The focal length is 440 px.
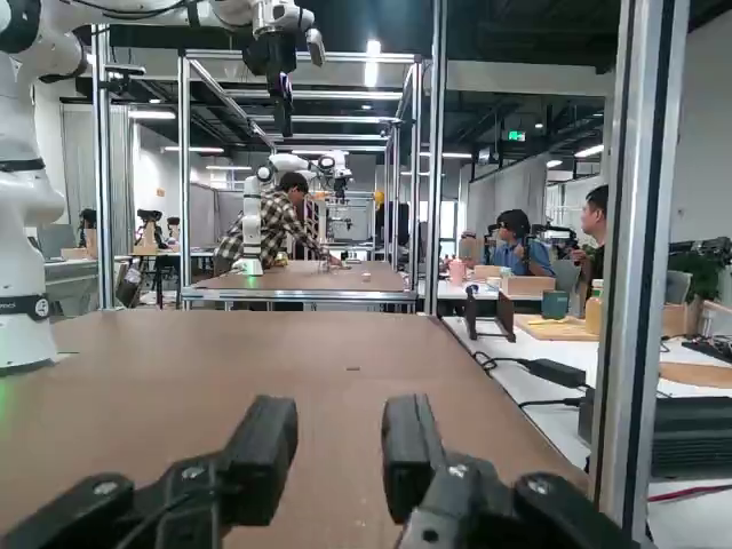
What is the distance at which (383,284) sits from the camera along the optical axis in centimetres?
266.7

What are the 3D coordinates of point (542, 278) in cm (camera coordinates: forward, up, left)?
(239.6, 0.4, -94.0)

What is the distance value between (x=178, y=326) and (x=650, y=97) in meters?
1.331

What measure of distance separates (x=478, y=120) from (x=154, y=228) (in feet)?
14.595

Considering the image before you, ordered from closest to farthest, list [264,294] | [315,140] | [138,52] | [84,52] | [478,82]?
[84,52], [264,294], [315,140], [138,52], [478,82]

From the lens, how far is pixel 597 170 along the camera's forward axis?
19.759ft

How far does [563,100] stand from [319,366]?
6035 millimetres

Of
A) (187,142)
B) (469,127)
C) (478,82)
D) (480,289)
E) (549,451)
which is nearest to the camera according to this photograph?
(549,451)

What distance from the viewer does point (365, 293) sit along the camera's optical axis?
2.301 m

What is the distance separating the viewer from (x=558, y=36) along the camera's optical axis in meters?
4.595

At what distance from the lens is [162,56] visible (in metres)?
4.651

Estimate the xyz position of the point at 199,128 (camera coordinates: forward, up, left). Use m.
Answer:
(5.851, 2.003, 2.259)

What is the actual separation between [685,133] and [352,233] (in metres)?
3.596

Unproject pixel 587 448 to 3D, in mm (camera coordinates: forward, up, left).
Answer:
(625, -242, -310)

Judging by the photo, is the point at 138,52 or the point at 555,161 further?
the point at 555,161

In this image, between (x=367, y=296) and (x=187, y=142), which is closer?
(x=367, y=296)

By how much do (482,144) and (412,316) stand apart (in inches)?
201.07

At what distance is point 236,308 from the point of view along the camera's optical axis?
2299 millimetres

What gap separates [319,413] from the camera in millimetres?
710

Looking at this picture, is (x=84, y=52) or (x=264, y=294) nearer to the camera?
(x=84, y=52)

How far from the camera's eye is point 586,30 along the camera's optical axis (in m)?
4.435

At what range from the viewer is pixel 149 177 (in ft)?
19.920

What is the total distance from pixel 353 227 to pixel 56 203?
467.7 centimetres
